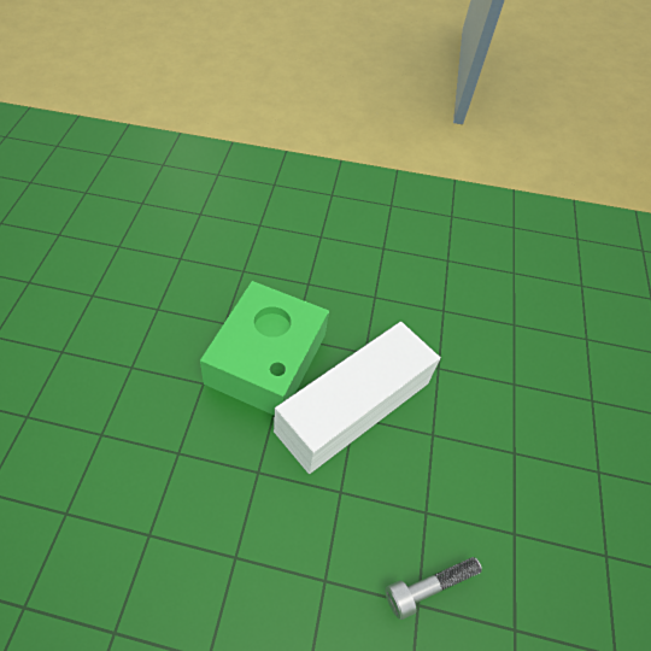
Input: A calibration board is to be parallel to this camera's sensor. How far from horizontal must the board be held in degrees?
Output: 36 deg
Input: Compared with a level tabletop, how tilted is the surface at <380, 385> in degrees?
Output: 0 deg
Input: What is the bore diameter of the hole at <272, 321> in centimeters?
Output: 2.7 centimetres
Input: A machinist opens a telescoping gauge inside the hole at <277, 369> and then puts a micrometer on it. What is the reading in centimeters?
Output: 1.1 centimetres
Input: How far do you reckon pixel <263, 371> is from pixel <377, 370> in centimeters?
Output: 7.8 centimetres
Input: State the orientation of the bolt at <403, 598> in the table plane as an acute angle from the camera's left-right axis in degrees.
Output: 25 deg
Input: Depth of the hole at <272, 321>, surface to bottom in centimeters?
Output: 0.9 centimetres
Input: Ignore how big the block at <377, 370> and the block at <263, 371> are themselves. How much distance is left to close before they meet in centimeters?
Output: 0.5 centimetres
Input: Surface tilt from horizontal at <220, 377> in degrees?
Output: 90 deg
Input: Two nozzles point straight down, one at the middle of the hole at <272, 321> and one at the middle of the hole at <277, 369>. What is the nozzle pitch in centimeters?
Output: 4.0 centimetres
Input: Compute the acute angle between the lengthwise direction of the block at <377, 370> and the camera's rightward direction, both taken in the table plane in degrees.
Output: 41 deg
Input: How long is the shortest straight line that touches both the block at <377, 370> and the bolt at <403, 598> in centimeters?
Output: 8.3 centimetres
